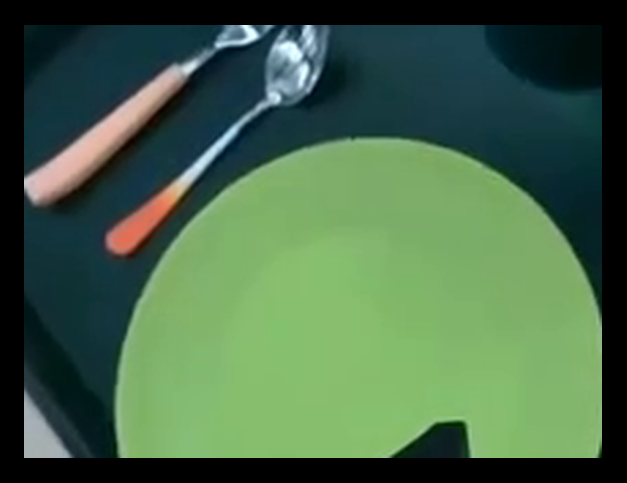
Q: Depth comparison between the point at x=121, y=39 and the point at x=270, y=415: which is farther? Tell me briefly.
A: The point at x=121, y=39 is the more distant one.
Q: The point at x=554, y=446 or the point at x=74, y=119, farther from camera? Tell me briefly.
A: The point at x=74, y=119, I'd say.
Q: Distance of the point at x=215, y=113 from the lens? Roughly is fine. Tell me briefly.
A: The point at x=215, y=113 sits about 53 centimeters away.
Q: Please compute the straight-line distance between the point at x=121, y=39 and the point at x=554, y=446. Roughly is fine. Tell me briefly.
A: I get 35 centimeters.
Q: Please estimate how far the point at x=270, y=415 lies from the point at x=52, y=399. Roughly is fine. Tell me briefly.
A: Best guess: 12 centimeters.
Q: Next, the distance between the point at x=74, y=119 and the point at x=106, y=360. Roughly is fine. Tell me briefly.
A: Approximately 15 centimeters.
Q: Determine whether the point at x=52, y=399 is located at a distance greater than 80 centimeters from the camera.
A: no
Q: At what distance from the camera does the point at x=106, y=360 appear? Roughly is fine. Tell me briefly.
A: 51 centimeters, roughly.
